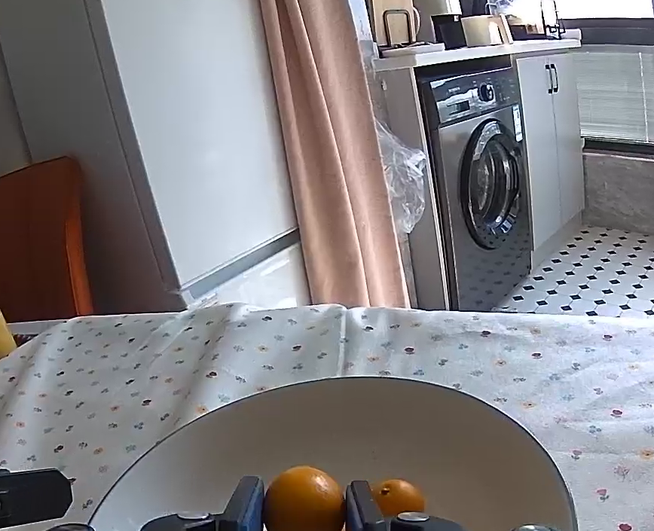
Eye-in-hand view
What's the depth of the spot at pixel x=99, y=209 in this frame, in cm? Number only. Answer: 109.8
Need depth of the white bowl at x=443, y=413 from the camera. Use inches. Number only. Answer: 10.3
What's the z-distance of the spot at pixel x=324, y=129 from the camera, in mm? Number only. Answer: 1184
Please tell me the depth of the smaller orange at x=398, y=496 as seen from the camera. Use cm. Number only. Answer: 22.1
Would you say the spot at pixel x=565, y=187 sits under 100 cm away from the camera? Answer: no
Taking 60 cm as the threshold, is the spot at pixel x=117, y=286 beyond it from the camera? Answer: yes
